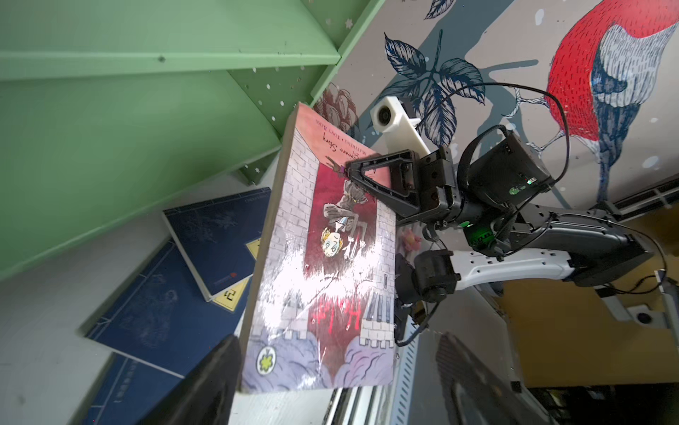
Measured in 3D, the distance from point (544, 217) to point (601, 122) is 36 centimetres.
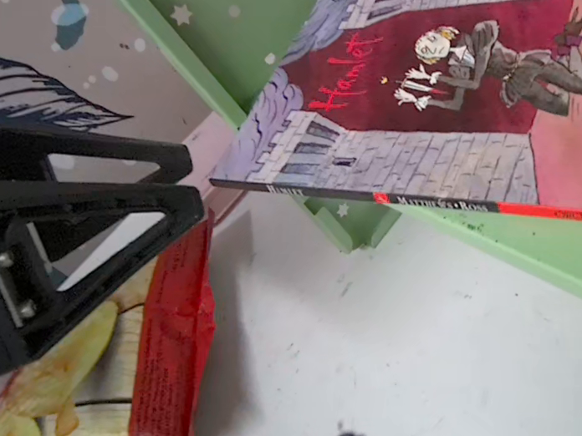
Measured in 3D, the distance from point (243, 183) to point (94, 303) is 7 centimetres.
